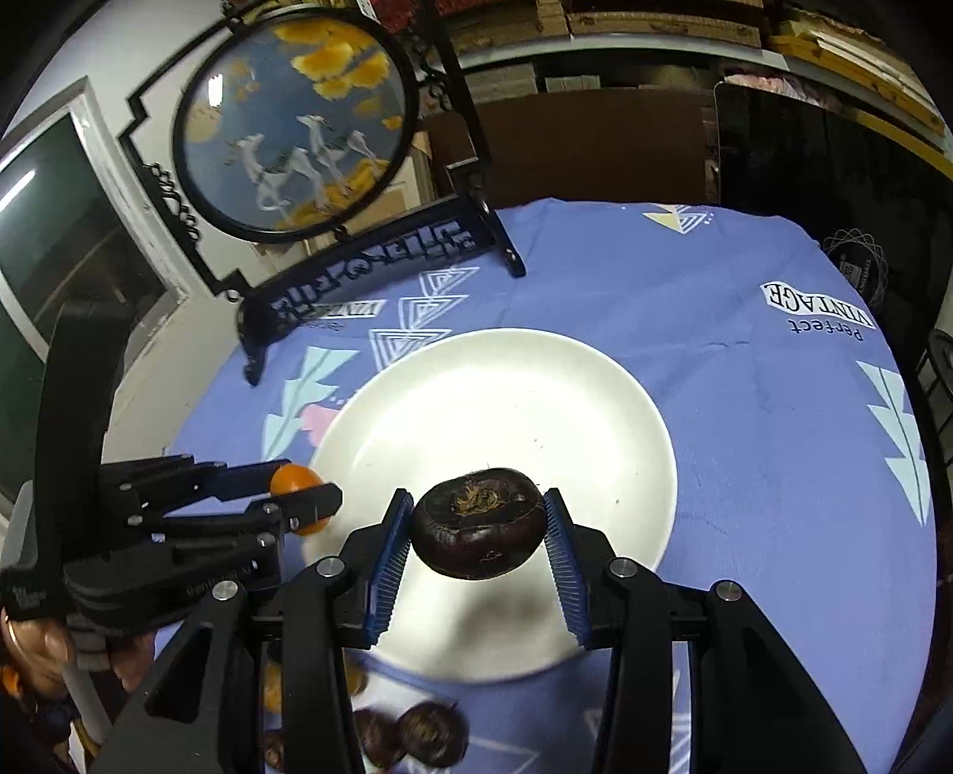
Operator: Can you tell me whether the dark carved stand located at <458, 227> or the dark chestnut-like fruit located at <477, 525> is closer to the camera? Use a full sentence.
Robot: Of the dark carved stand located at <458, 227> and the dark chestnut-like fruit located at <477, 525>, the camera is closer to the dark chestnut-like fruit.
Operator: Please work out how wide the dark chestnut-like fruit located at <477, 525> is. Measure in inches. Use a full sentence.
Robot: The width across the dark chestnut-like fruit located at <477, 525> works out to 1.6 in.
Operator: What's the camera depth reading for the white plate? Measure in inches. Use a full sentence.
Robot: In camera coordinates, the white plate has a depth of 10.8 in.
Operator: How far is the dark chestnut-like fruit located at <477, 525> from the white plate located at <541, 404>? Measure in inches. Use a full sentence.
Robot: distance from the dark chestnut-like fruit located at <477, 525> to the white plate located at <541, 404> is roughly 7.2 in
